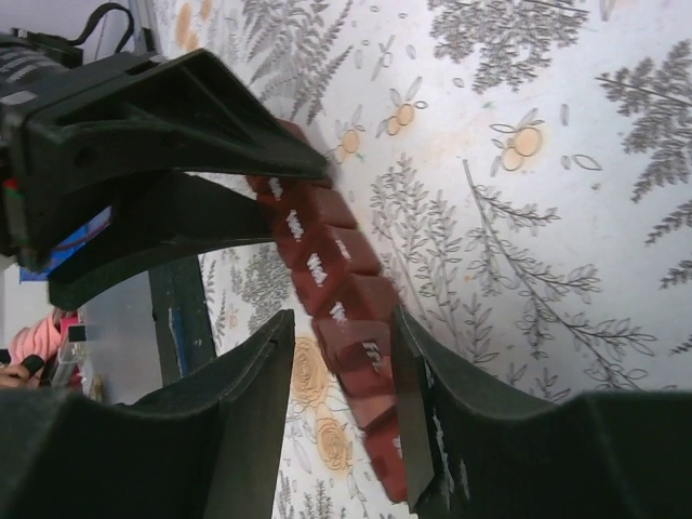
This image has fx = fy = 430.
Relative to the camera, the spot at x=224, y=47 sits at a depth of 13 inches.
Seen from the camera, the spot at x=74, y=273 lies at a depth of 7 inches.
The straight-line distance between the spot at x=254, y=260 and the spot at x=369, y=44 is 6 inches.
The camera is separated from the spot at x=583, y=116 by 5 inches.
The z-distance from the camera to the spot at x=88, y=270 is 7 inches.
